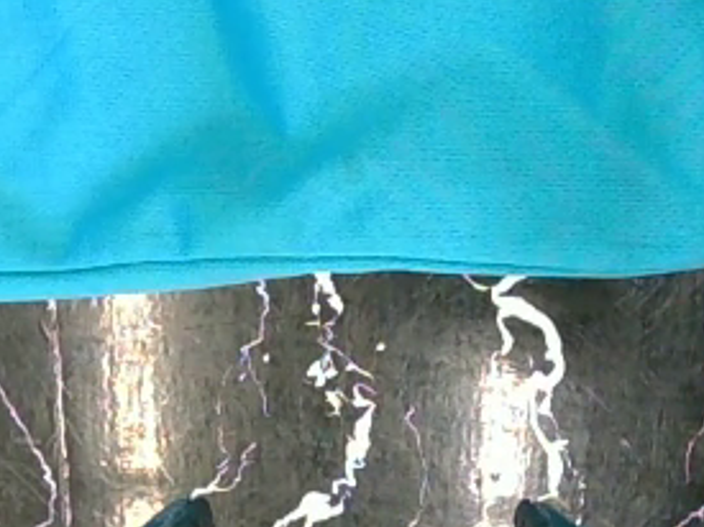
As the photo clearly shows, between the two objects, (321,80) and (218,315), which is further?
(218,315)

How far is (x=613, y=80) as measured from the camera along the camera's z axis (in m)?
0.225

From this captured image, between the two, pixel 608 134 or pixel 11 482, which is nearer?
pixel 608 134

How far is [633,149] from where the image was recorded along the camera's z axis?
22.6 cm

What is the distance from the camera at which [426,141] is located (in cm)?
23.9

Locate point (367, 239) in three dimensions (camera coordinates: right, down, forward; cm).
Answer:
(0.4, -0.5, 24.4)

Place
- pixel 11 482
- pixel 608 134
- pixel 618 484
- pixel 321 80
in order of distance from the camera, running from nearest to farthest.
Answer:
pixel 608 134, pixel 321 80, pixel 618 484, pixel 11 482

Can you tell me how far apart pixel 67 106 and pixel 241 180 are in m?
0.050

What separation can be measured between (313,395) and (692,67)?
12.7 cm

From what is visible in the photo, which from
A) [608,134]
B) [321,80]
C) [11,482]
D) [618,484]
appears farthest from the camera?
[11,482]

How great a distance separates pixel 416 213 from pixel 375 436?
0.229 ft

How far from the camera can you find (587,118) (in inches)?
8.98

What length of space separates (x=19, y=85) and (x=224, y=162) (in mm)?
58

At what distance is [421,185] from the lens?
0.240 m

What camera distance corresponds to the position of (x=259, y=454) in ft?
0.922

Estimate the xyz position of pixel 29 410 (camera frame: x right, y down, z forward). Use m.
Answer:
(-0.093, 0.043, 0.287)

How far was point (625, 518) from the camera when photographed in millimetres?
272

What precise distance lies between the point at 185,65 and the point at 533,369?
4.66 inches

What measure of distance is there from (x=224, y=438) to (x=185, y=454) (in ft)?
0.041

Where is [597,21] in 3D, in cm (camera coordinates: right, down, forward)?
(5.3, -5.1, 22.3)

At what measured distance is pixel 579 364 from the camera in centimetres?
26.5

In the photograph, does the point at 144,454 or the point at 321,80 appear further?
the point at 144,454

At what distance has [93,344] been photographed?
28.1 centimetres
